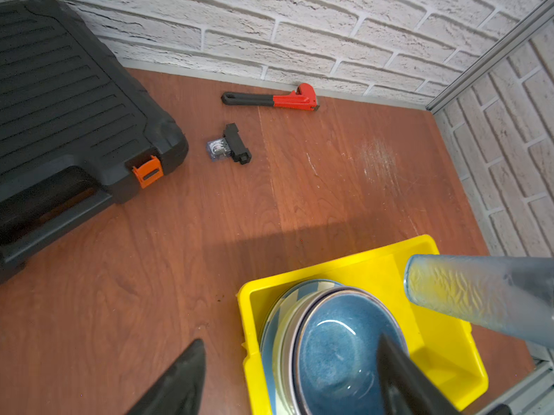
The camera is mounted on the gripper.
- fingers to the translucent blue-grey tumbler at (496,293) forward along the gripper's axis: 12cm
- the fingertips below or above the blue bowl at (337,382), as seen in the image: above
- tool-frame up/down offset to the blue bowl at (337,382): down: 22cm
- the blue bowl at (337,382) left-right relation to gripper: right
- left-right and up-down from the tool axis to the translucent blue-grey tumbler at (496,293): right: 21cm, then down: 9cm
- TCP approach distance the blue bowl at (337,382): 12cm
